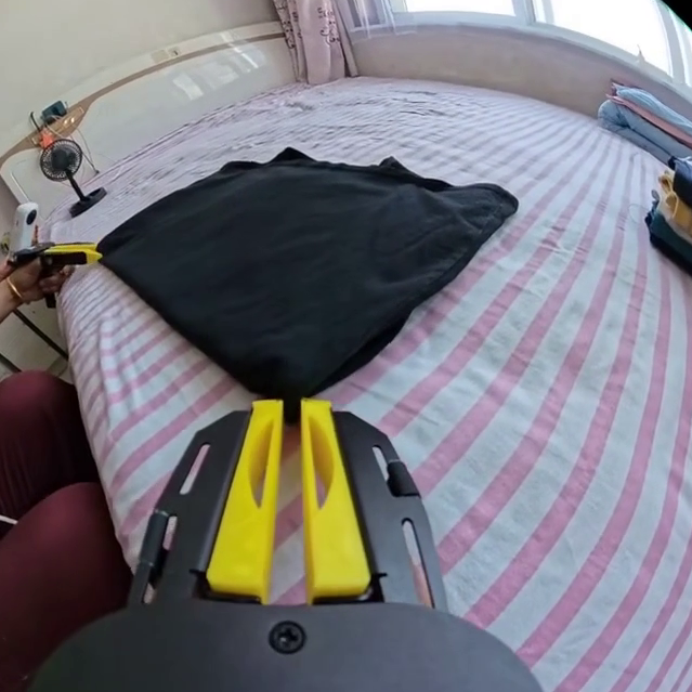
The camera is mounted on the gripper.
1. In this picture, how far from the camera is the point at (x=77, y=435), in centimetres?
36.2 cm
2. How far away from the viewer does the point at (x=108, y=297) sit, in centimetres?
37.2 cm
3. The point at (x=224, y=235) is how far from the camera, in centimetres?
39.7 cm
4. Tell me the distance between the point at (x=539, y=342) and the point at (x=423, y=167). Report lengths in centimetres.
41.3 cm
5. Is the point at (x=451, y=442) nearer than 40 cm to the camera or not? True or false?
True
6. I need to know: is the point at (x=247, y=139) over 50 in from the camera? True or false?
False
